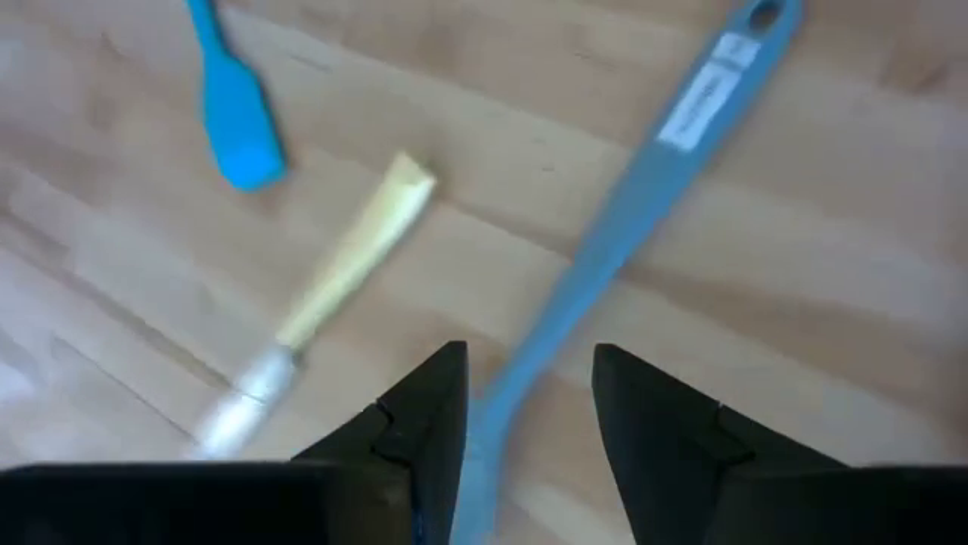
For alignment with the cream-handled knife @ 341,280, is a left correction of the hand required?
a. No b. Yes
b. Yes
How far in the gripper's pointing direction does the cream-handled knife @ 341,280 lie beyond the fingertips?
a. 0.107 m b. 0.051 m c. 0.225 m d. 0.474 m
a. 0.107 m
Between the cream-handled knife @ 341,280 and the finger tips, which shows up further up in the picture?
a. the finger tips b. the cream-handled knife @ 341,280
b. the cream-handled knife @ 341,280
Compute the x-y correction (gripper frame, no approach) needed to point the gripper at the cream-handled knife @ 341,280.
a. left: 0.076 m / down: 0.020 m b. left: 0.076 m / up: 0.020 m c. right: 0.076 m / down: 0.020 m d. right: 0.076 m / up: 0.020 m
a. left: 0.076 m / down: 0.020 m
